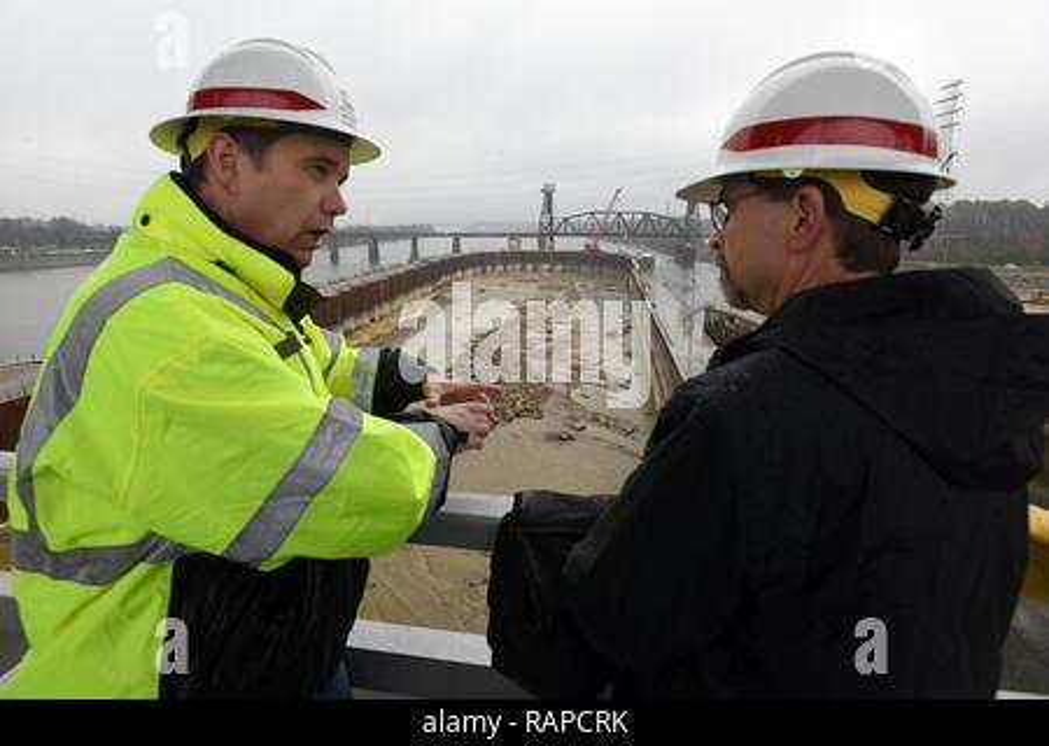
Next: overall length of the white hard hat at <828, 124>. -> 284 mm
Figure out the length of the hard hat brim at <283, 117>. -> 286 mm
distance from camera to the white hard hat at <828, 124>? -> 889 mm
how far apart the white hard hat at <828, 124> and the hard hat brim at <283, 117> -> 612 mm
